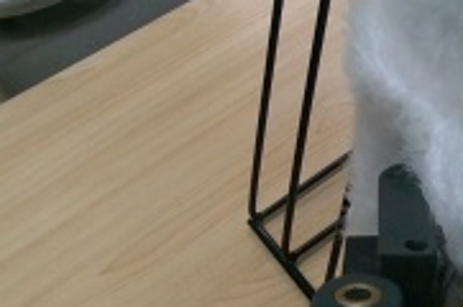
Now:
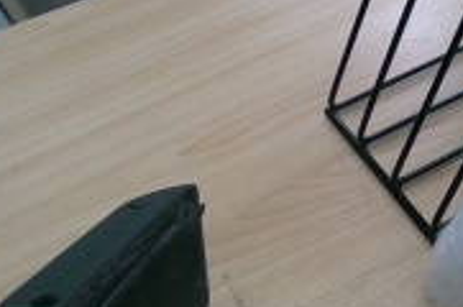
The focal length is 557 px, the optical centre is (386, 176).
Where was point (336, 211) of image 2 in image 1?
out of view
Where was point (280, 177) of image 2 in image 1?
[207, 288]
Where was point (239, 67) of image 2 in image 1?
[162, 161]
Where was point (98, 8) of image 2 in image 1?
[17, 113]
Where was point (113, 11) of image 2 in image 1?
[33, 113]
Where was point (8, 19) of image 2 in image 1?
out of view
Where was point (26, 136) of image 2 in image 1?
out of view
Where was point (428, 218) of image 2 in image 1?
out of view
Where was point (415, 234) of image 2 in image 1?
out of view
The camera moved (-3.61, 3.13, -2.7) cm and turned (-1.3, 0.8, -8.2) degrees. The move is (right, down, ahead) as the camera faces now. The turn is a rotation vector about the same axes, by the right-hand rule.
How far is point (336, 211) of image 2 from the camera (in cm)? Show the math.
Match in image 1: out of view, so can't triangulate
Depth ≈ 25.8 cm
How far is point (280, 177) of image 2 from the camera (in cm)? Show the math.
Match in image 1: (207, 288)
Lens distortion: small
Without the rotation = (207, 288) rotated by (1.3, -0.8, 8.2) degrees = (186, 248)
Parallax in x = 186 − 280 = -94 px
Pixels from centre = 186 − 386 = -200 px
Depth = (focal length × move right − pixels from centre × move ahead) / parallax = (557 × (-3.61) − (-200) × (-2.7)) / (-94) = (-2010.77 − 540) / (-94) = -2550.77 / (-94) = 27.1 cm
